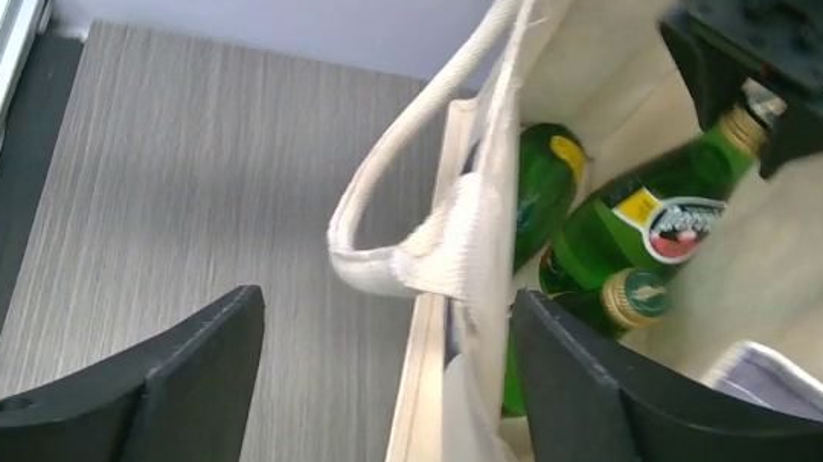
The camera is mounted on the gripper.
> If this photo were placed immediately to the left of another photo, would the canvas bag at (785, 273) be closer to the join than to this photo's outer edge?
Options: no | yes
yes
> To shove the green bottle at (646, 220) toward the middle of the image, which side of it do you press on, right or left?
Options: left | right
right
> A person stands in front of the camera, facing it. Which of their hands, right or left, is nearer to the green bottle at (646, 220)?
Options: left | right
left
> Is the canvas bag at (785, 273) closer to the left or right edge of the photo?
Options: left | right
right
